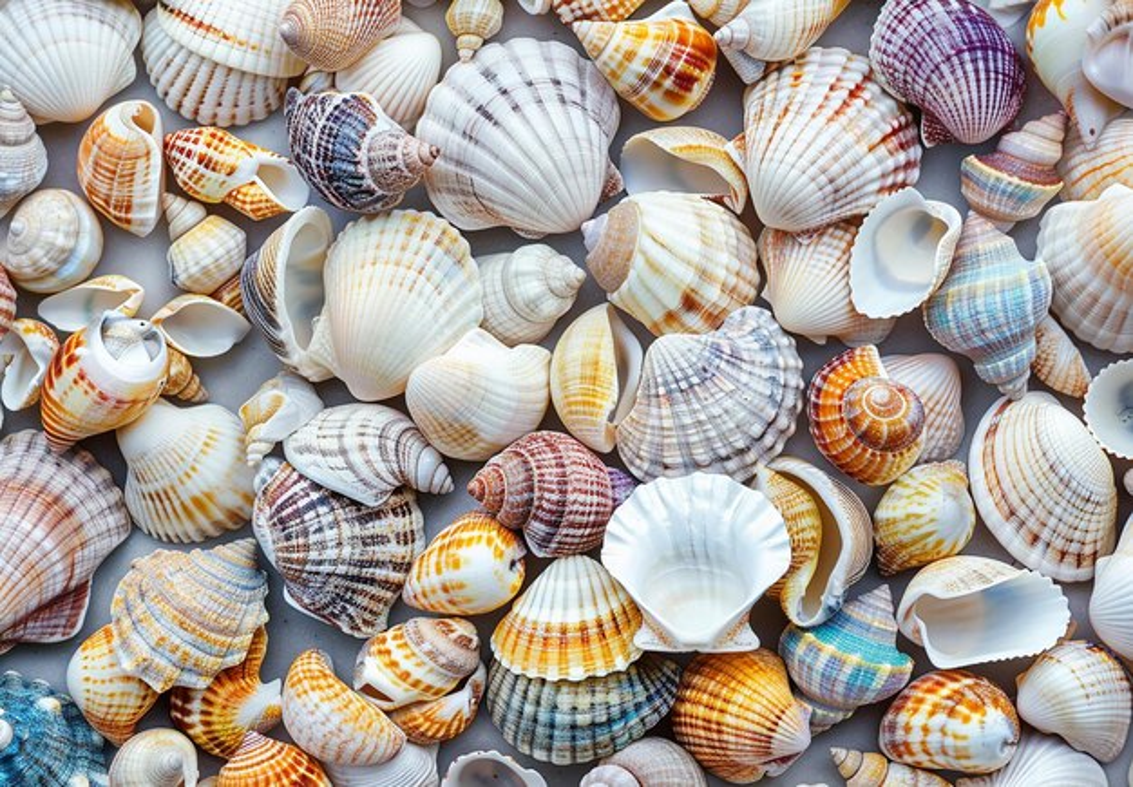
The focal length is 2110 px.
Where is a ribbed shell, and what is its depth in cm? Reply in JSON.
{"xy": [581, 710], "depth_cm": 47.4}
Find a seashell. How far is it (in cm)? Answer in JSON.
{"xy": [522, 116], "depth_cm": 47.9}
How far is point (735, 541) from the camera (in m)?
0.471
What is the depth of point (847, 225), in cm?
48.3
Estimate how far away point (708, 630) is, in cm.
46.6
